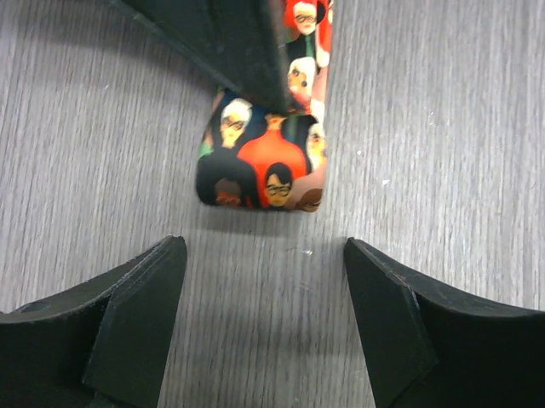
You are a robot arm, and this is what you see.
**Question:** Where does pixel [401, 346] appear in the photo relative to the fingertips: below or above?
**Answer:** below

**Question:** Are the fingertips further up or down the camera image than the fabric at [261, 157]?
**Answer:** down

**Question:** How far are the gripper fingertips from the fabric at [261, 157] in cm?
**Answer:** 4.3 centimetres

